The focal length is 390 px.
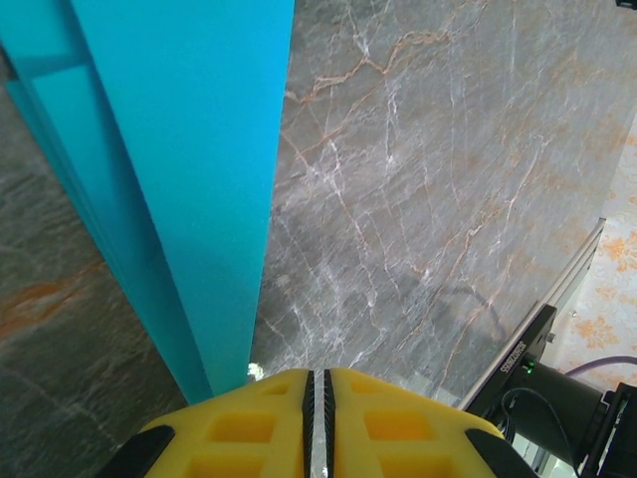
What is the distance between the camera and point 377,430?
0.072 meters

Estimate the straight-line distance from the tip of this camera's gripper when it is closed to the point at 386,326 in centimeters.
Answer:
5.4

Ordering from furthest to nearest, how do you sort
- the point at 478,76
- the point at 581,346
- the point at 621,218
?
the point at 581,346, the point at 621,218, the point at 478,76

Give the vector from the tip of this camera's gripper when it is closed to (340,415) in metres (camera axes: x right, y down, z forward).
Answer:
(0.003, -0.005, -0.027)

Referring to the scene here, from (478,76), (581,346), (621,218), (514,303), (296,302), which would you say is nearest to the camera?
(296,302)

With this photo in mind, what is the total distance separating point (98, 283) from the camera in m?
0.062

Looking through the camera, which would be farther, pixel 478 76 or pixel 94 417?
pixel 478 76

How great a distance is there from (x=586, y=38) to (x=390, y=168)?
174 mm

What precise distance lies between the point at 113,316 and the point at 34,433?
0.071ft

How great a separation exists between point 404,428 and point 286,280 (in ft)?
0.134

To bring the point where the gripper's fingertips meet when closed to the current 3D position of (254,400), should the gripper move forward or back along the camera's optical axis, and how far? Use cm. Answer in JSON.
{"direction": "back", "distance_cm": 2.1}

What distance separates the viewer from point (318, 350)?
11.4 centimetres

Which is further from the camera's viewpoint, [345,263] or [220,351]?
[345,263]

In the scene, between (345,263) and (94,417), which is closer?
(94,417)

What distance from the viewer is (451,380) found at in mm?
228

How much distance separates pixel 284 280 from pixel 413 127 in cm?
5.8

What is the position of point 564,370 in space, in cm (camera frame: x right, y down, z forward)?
(41.4, 21.6, 63.8)

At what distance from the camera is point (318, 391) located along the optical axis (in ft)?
0.404

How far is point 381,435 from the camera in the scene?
7.2 cm

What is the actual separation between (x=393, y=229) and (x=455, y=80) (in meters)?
0.050

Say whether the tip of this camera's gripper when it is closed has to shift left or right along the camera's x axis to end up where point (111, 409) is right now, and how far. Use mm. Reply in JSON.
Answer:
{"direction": "left", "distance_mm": 38}

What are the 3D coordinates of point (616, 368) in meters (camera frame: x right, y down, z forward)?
(0.435, 0.185, 0.556)

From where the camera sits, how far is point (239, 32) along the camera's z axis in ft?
0.196

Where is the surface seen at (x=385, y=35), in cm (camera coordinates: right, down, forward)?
(1.7, -4.8, 9.1)

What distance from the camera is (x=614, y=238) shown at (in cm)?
51.7

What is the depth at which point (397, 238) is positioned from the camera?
12.6cm

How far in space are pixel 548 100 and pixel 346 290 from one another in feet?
0.506
